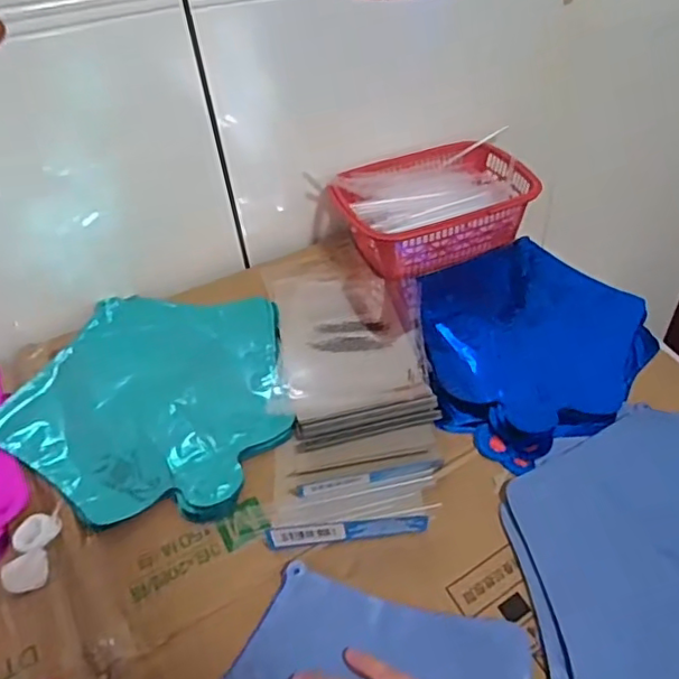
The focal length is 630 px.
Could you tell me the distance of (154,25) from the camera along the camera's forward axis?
545mm

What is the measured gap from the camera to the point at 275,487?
522mm

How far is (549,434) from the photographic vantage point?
1.695 ft

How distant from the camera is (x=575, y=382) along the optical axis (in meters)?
0.55

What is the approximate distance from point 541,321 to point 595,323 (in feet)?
0.17

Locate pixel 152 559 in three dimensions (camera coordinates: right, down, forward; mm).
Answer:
(-126, 154, 497)

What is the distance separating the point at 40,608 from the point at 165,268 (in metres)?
0.34

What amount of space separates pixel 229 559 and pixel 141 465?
0.361ft

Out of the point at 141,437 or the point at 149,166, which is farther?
the point at 149,166

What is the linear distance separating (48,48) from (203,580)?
16.52 inches

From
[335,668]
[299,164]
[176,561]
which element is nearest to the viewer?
[335,668]

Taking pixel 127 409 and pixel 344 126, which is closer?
pixel 127 409

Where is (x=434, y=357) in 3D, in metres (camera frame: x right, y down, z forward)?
(0.091, 0.016, 0.586)

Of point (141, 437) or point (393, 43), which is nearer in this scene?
point (141, 437)

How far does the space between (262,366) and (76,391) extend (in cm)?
15.6

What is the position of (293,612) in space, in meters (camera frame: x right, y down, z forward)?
(-0.026, 0.179, 0.450)

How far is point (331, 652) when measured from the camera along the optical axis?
1.435 ft

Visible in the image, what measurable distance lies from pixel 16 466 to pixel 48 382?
8.6 centimetres

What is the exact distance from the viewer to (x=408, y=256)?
652 mm

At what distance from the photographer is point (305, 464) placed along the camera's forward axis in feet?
1.75

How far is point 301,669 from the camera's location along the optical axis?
43.2cm

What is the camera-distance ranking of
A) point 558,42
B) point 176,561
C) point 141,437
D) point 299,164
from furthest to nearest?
point 558,42 > point 299,164 > point 141,437 > point 176,561

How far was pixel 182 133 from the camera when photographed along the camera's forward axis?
0.62 metres
